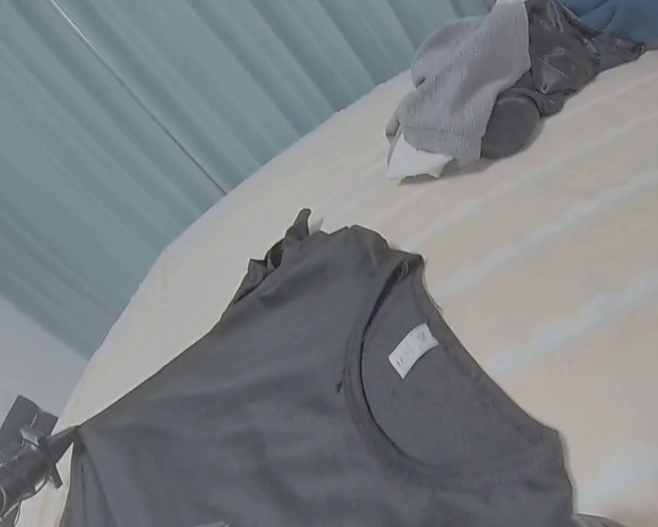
> Would you say the point at (x=626, y=102) is behind the point at (x=615, y=486), depth-wise, from the camera's view? Write 1 for yes and 0 for no.
1
> Say whether the point at (x=559, y=57) is located less than 800 millimeters from the camera that shot this. Write 1 for yes and 0 for no.
1
> the depth at the point at (x=193, y=376)? I need it in mm. Roughly is fine. Digits only.
368
> How far is the point at (x=566, y=451) from where the picture was taken? I need it in mm. Roughly is fine. Digits only.
113
